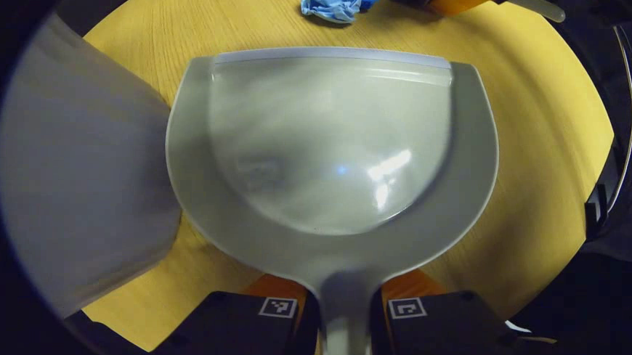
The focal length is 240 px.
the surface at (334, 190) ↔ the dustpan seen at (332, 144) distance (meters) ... 0.031
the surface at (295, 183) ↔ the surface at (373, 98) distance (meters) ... 0.075
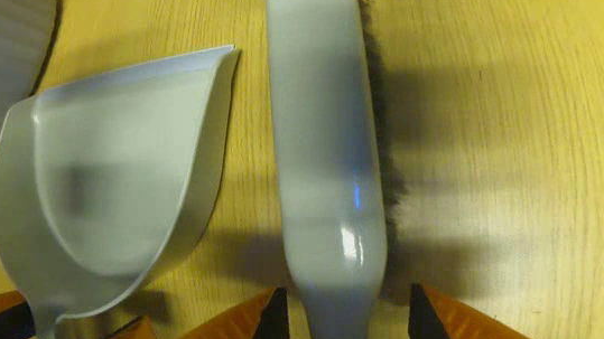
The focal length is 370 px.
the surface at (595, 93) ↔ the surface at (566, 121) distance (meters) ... 0.024
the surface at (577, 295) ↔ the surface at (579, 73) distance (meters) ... 0.118
